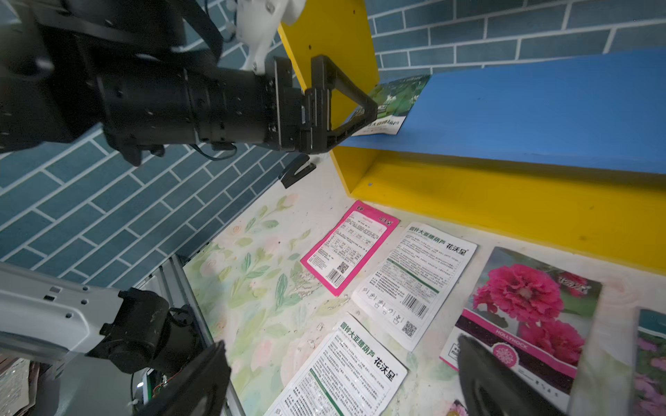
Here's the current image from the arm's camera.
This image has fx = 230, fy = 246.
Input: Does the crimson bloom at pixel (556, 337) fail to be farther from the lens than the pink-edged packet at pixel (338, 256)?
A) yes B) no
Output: A) yes
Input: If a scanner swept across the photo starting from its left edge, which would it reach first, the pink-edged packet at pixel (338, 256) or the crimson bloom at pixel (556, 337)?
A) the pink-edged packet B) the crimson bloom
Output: A) the pink-edged packet
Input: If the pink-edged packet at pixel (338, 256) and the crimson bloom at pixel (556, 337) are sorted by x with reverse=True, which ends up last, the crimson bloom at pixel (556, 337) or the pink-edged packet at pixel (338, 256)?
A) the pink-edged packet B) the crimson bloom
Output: A) the pink-edged packet
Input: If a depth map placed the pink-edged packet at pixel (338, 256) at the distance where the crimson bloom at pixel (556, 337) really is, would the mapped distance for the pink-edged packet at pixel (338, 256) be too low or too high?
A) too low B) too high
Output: A) too low
